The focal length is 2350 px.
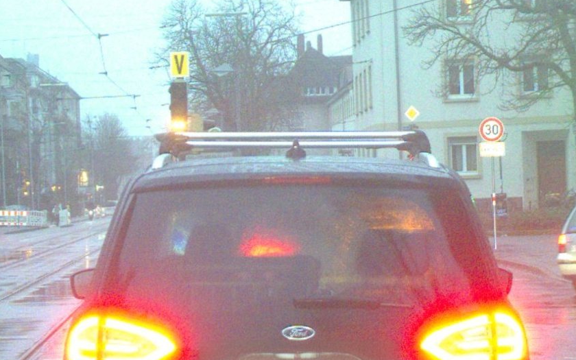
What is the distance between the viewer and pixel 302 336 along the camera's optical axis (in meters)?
8.03

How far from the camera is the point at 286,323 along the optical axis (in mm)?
8083

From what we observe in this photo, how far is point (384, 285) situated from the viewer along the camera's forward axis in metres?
8.10

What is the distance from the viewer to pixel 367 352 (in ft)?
26.4

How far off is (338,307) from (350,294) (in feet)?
0.23

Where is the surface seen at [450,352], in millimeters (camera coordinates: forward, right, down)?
(8118, 564, 592)

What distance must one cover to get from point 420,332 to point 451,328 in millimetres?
112

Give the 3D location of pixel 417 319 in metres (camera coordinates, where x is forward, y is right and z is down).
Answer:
(8.06, 0.44, 0.48)

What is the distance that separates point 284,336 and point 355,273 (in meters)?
0.32

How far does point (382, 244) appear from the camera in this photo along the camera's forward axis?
8196 millimetres

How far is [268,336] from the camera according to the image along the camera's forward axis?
8052 mm

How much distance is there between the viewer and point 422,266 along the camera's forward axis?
8.15m

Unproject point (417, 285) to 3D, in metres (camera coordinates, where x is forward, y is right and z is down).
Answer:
(8.08, 0.45, 0.36)

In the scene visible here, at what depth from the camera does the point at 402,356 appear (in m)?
8.07

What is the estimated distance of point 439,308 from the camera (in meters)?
8.09

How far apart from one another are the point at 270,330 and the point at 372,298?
1.20ft
